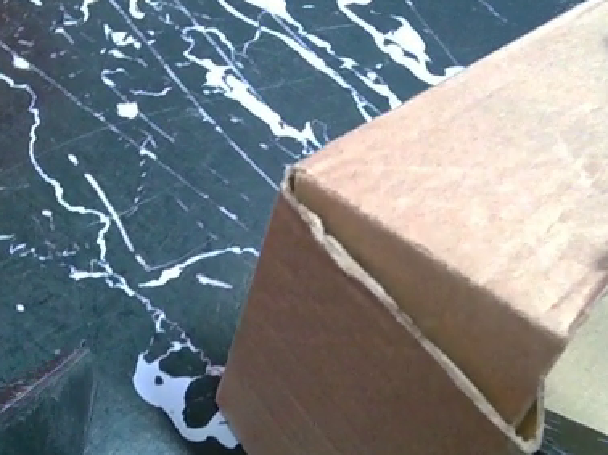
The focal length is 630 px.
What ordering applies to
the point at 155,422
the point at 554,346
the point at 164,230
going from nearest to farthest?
the point at 554,346 < the point at 155,422 < the point at 164,230

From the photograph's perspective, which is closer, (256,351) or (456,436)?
(456,436)

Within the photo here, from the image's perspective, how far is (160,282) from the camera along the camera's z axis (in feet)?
0.588

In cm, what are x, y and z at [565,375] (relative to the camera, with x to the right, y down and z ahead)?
(8.9, 5.1, 21.5)

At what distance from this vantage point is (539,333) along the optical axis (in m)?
0.078

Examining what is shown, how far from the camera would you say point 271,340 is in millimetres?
122

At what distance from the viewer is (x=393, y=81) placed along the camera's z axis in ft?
0.832

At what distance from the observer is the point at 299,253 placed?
0.104m

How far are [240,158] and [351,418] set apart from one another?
11.8 centimetres

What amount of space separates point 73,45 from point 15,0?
0.082 feet

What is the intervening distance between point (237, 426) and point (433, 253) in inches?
3.56

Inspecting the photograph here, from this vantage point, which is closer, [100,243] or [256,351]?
[256,351]

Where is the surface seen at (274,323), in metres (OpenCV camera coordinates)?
(-0.006, 0.018, 0.118)

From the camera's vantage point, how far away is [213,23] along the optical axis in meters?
0.235

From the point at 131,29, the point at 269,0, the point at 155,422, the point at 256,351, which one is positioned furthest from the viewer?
the point at 269,0

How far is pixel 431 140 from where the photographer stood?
0.108m

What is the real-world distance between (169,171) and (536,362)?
0.471ft

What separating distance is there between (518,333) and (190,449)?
10.7 cm

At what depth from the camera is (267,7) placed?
0.249 meters

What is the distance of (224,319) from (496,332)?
110mm

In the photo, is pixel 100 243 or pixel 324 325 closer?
pixel 324 325

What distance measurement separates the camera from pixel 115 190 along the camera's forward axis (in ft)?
0.618

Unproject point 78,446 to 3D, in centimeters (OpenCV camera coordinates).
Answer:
(-5.1, 5.0, 13.5)
